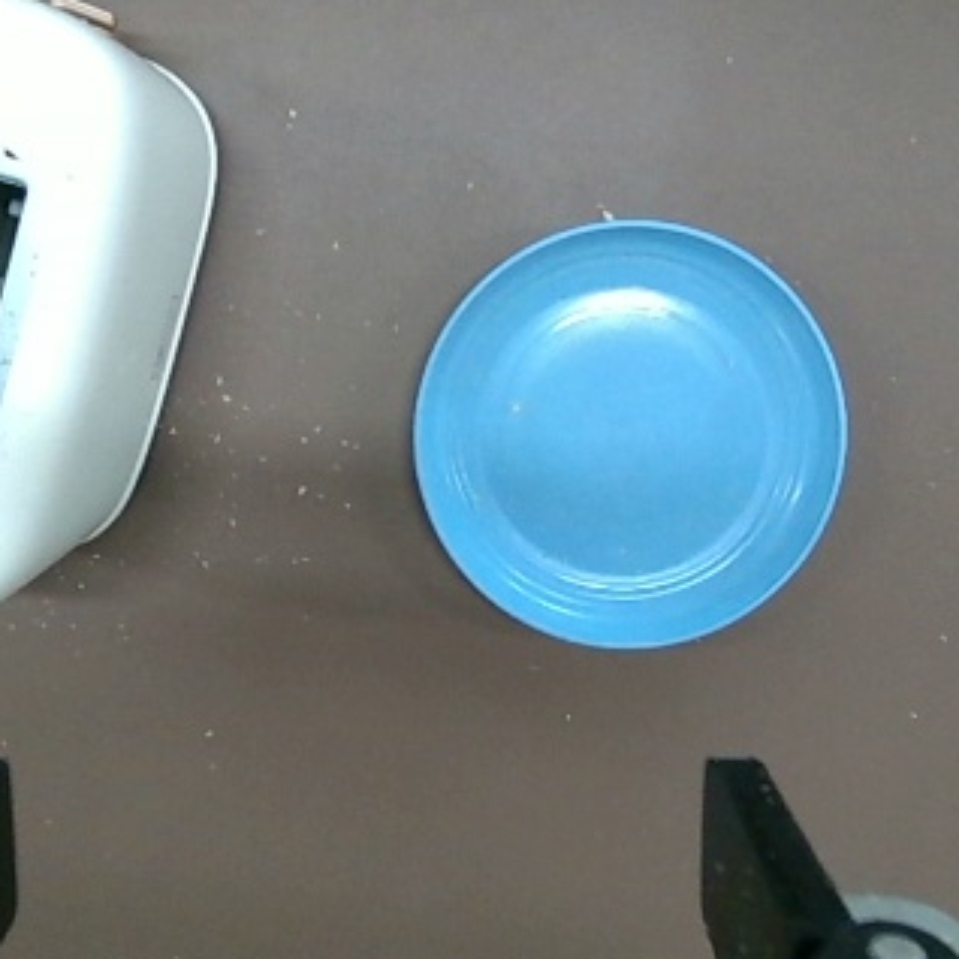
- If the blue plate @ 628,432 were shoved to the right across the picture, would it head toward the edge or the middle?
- The edge.
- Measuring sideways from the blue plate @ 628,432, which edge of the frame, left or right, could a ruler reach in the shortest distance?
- Right.
